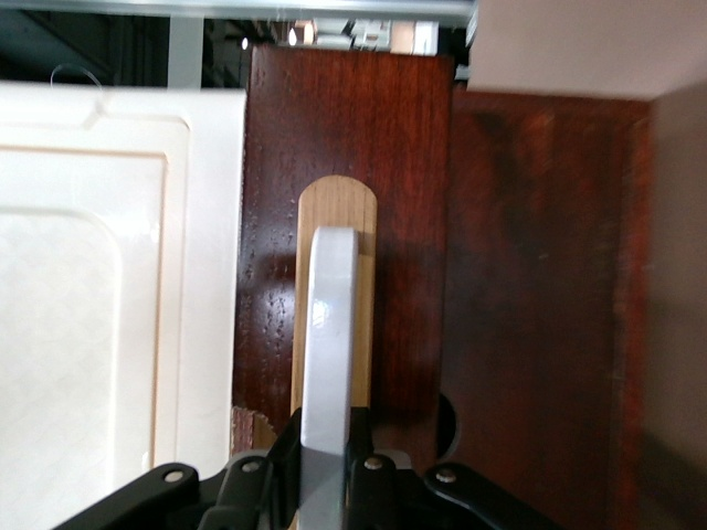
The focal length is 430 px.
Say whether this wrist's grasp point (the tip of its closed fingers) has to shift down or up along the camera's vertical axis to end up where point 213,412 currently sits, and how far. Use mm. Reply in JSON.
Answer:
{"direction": "down", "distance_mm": 21}

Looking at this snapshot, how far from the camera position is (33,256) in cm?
22.3

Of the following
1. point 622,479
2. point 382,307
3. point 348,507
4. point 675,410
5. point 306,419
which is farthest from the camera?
point 622,479

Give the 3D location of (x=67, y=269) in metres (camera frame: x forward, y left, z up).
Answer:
(0.223, 0.151, 0.001)

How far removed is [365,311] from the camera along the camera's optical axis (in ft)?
0.498

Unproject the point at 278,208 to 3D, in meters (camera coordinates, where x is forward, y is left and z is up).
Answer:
(0.163, 0.030, 0.024)

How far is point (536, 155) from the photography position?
210 mm

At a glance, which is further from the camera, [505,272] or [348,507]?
[505,272]

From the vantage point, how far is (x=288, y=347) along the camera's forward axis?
0.538ft

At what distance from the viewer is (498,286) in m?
0.212

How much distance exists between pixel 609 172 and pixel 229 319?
203 mm

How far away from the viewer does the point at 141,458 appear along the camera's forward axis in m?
0.223

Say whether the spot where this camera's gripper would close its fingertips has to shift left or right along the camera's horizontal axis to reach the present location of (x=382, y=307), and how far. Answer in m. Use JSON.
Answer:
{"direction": "right", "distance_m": 0.022}

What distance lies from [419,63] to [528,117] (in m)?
0.079

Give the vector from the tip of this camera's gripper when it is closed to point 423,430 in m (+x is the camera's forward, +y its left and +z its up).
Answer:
(0.000, -0.038, -0.008)

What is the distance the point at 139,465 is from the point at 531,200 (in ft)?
0.797

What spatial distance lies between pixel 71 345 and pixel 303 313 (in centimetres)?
14.9

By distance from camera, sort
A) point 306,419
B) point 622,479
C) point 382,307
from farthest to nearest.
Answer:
point 622,479, point 382,307, point 306,419

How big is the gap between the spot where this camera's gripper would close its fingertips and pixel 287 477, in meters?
0.047

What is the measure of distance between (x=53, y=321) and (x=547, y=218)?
0.851 ft

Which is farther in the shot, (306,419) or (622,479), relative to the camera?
(622,479)

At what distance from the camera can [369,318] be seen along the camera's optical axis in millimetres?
152

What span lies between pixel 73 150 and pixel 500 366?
244 mm

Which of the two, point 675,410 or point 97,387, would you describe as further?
point 97,387

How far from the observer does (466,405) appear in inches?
8.42

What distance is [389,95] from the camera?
16.0 centimetres

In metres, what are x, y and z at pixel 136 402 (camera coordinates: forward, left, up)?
(0.223, 0.115, -0.069)
